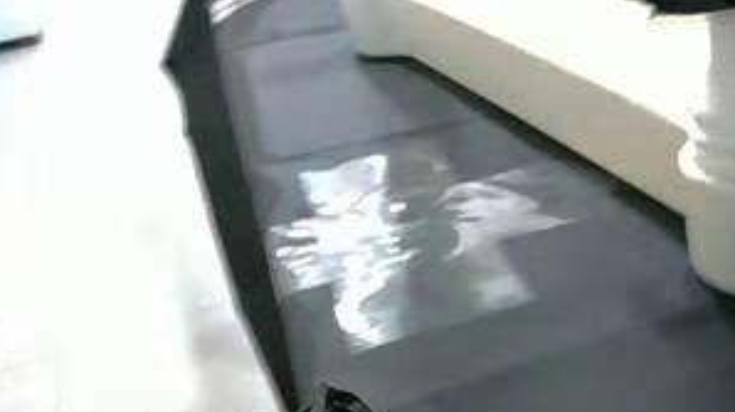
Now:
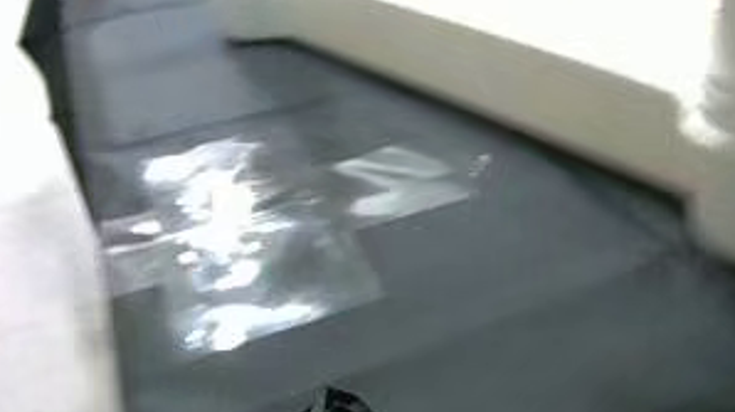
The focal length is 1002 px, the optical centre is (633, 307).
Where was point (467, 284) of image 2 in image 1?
[608, 294]
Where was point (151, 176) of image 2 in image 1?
[308, 187]
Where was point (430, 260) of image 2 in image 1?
[573, 271]
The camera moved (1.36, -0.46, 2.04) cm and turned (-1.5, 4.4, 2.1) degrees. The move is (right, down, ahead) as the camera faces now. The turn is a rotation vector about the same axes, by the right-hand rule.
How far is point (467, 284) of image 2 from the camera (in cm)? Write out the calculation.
In image 1: (608, 294)
Lens distortion: small
Without the rotation = (608, 294) rotated by (1.5, -4.4, -2.1) degrees = (530, 270)
Parallax in x = 530 - 467 = 63 px
Pixels from centre = 530 - 633 = -103 px
Depth = (focal length * move right - pixels from centre * move ahead) / parallax = (1002 * 1.36 - (-103) * 2.04) / 63 = (1362.72 - (-210.12)) / 63 = 1572.84 / 63 = 25.0 cm
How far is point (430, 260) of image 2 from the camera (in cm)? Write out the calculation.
In image 1: (573, 271)
Lens distortion: small
Without the rotation = (573, 271) rotated by (1.5, -4.4, -2.1) degrees = (493, 248)
Parallax in x = 493 - 430 = 63 px
Pixels from centre = 493 - 633 = -140 px
Depth = (focal length * move right - pixels from centre * move ahead) / parallax = (1002 * 1.36 - (-140) * 2.04) / 63 = (1362.72 - (-285.6)) / 63 = 1648.32 / 63 = 26.2 cm
